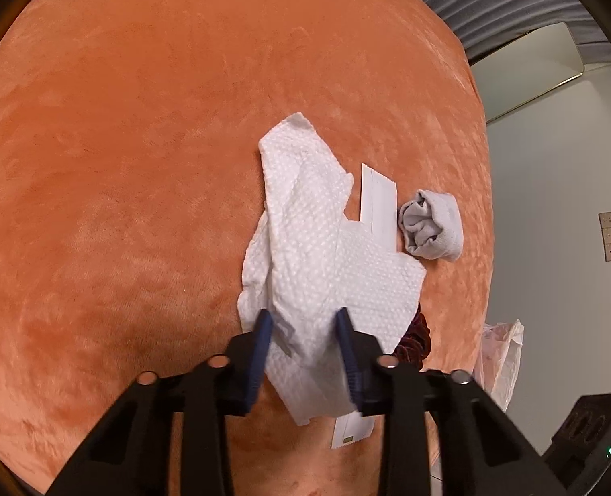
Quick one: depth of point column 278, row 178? Relative to the camera, point column 278, row 178 sits at a depth of 0.136 m.
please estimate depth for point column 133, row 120 Point column 133, row 120 lies at roughly 0.104 m from the camera.
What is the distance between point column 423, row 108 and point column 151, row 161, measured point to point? Going straight from point column 423, row 108 to point column 151, row 161 covers 0.314 m.
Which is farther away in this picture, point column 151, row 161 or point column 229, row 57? For point column 151, row 161 versus point column 229, row 57, the deeper object is point column 229, row 57.
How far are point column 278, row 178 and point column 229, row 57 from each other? The segment joining point column 278, row 178 and point column 229, row 57 has a length of 0.113 m.
